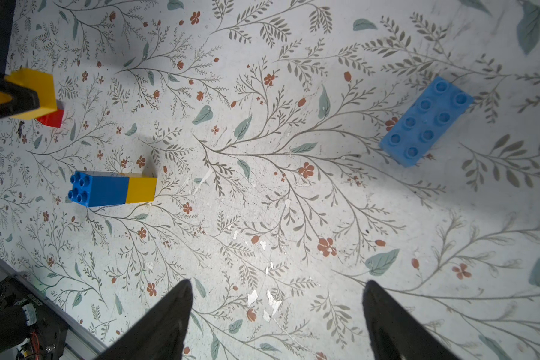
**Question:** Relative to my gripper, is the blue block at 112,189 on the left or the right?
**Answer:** left

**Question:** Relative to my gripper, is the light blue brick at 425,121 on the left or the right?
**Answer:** right

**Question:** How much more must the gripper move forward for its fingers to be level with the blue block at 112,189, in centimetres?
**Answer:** 13.6 cm

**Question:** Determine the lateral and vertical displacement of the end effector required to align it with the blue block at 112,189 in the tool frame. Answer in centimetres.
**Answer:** left by 19.2 cm and down by 2.7 cm

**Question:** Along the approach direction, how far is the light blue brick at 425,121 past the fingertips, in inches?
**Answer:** 4.1 in

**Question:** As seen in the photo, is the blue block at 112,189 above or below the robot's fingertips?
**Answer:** above

